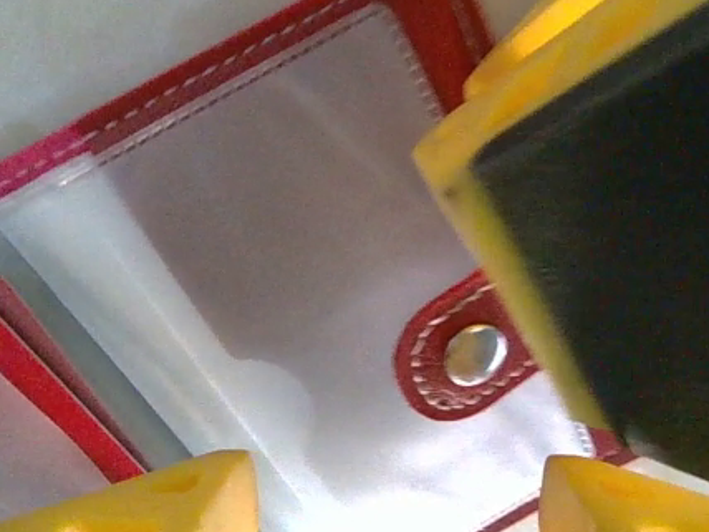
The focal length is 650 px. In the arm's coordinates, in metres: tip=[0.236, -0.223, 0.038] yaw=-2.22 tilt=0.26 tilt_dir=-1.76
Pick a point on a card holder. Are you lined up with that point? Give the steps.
Card holder: pixel (241, 234)
Where the gripper would land: (364, 387)
Offset right in the picture ≈ -0.020 m
Offset up in the picture ≈ 0.031 m
Picture right, in the arm's axes = (cos(yaw), sin(yaw)) = (cos(-2.22), sin(-2.22)) = (-0.605, -0.797)
Picture up, in the arm's axes = (-sin(yaw), cos(yaw)) = (0.797, -0.605)
Move = offset right * picture right + offset up * picture up = -0.020 * (-0.605, -0.797) + 0.031 * (0.797, -0.605) = (0.037, -0.003) m
Goal = tip + move = (0.236, -0.223) + (0.037, -0.003) = (0.273, -0.226) m
Length of the move = sqrt(0.037^2 + (-0.003)^2) = 0.037 m
Lined up (within 0.02 m)? 0.037 >= 0.02, so no
